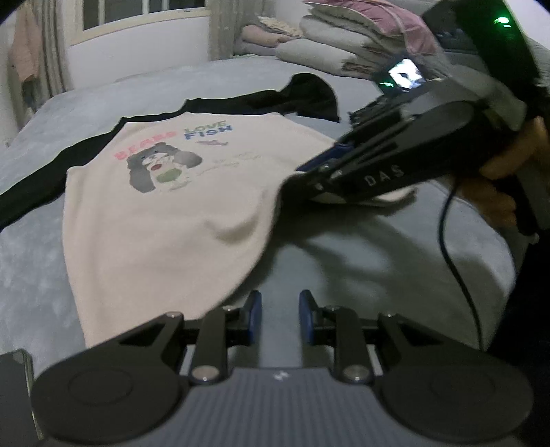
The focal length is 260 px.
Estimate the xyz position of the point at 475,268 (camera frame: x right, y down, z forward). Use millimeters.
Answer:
(198, 32, 205)

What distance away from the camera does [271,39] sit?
173.6 centimetres

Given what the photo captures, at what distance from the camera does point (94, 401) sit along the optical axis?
0.123 ft

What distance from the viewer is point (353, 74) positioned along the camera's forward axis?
993mm

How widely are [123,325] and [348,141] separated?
8.19 inches

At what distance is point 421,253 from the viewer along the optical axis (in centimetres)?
21.5

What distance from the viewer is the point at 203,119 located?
421 millimetres

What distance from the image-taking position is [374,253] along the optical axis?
8.32 inches

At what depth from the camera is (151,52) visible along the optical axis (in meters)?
1.765

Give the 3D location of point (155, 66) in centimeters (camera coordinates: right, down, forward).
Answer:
(-127.1, -172.2, 189.5)

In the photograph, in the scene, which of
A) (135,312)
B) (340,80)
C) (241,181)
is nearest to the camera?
(135,312)

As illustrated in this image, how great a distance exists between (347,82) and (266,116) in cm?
64.8

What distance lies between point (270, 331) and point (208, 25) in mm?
2952

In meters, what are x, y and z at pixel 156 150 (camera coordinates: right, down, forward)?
(-0.185, -0.128, 0.327)

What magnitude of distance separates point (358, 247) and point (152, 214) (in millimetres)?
199

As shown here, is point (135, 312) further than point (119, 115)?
No

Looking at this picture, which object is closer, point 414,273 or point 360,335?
point 360,335

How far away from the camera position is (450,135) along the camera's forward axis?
0.082 m

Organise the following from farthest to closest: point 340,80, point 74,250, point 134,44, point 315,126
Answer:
point 134,44
point 340,80
point 315,126
point 74,250

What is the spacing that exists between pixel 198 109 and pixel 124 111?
25.6 cm

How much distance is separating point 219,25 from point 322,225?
8.990 feet

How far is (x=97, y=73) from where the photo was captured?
5.118 feet
